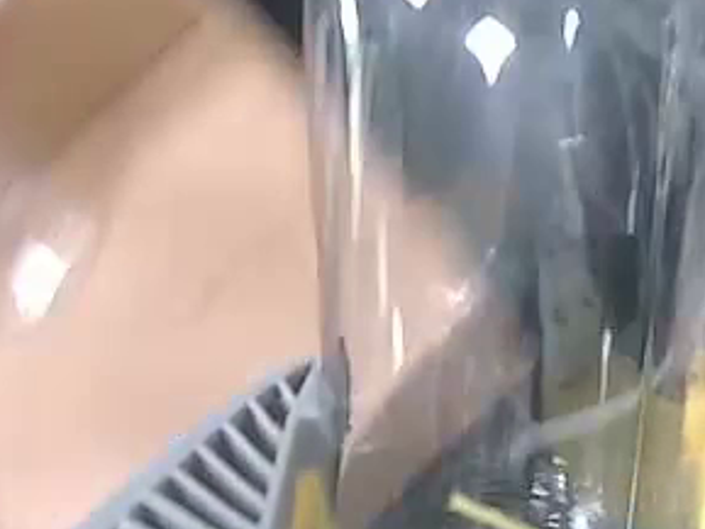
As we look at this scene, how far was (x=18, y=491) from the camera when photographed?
0.323 metres

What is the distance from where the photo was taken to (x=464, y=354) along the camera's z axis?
105 mm

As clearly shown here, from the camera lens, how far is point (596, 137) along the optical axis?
99mm

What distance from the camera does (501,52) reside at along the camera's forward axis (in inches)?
3.84

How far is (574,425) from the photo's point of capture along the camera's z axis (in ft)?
0.346

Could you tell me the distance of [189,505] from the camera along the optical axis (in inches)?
4.11

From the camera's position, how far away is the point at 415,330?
0.349ft

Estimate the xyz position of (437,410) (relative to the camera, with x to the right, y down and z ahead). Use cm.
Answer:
(0.8, 1.4, 10.7)

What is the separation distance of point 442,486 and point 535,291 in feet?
0.072

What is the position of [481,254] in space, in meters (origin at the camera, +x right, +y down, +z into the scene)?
(0.012, -0.001, 0.102)

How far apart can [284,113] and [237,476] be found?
0.785 feet

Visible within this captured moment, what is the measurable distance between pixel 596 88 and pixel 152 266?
0.835ft

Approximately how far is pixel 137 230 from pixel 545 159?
0.851ft

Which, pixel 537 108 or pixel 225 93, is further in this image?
pixel 225 93

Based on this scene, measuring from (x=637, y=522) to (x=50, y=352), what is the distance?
0.261 metres

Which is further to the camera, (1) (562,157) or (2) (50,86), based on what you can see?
(2) (50,86)

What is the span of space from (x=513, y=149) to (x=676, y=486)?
1.49 inches

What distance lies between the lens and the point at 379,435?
0.111 m

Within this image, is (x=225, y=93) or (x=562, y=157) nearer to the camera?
(x=562, y=157)

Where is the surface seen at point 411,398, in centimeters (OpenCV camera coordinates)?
(0.6, 1.3, 10.8)

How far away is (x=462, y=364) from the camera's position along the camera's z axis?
106mm
